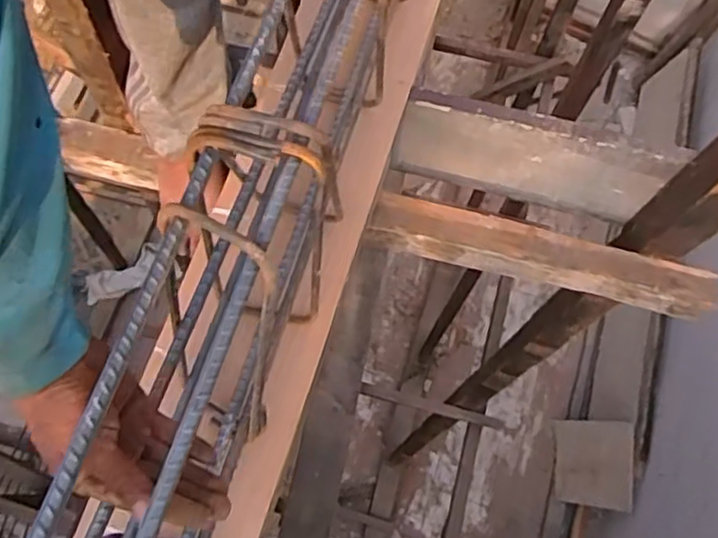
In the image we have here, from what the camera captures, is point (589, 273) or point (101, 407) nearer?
point (101, 407)

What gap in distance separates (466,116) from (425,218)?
130mm

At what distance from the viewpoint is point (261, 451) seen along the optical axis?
0.62m

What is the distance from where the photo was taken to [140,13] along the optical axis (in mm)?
606

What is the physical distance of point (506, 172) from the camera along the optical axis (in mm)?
860

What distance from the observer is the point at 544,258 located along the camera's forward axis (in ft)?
2.65

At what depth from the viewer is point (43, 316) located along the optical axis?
1.267ft

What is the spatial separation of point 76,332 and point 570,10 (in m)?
1.99

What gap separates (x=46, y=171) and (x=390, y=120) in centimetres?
43.6

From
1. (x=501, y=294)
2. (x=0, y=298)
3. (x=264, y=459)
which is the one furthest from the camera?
(x=501, y=294)

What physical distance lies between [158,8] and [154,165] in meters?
0.25

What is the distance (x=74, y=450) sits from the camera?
374 mm

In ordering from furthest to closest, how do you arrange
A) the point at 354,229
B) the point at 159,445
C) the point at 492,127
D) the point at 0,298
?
1. the point at 492,127
2. the point at 354,229
3. the point at 159,445
4. the point at 0,298

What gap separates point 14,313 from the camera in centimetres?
37.2

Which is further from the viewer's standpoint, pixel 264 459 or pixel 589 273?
pixel 589 273

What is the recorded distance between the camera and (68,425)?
39.4cm

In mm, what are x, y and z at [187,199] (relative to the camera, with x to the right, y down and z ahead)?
(-110, -45, 433)

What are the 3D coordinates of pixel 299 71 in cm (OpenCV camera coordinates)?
(-5.6, -18.4, 63.4)

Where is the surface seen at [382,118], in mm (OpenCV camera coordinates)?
(24, -161, 730)

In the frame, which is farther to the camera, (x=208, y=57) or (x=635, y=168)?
(x=635, y=168)

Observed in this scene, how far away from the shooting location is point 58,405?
390 mm

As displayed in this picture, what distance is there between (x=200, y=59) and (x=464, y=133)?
314 mm

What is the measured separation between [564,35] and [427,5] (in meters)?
1.50
